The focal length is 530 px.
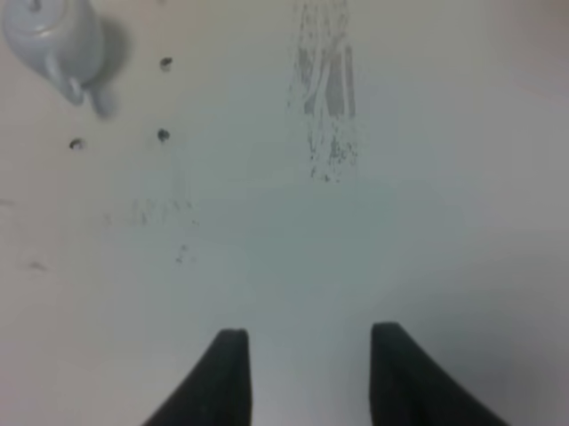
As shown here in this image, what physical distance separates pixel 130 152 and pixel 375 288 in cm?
22.6

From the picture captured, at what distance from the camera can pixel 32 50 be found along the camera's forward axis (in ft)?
1.311

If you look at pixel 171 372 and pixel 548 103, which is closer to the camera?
pixel 171 372

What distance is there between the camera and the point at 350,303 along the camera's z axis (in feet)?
1.283

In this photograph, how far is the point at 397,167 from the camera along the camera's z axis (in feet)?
1.383

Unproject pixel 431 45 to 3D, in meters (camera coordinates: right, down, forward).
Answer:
(0.125, -0.143, 0.453)

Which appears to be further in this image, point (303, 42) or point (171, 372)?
point (303, 42)

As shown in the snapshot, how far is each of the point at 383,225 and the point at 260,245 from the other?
3.73 inches

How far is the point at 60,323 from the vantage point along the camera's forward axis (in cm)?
40.1

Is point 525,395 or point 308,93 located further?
point 308,93

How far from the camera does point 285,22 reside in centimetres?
46.9

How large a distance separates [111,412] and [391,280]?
0.219 metres

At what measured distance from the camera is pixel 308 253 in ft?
1.329

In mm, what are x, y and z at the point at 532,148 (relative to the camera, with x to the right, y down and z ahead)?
(192, -52, 418)

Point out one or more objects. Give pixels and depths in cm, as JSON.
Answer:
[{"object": "blue porcelain teapot", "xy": [54, 40], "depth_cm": 39.8}]

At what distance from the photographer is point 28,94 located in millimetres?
466

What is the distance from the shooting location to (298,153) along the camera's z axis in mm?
432

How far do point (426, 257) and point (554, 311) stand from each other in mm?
93
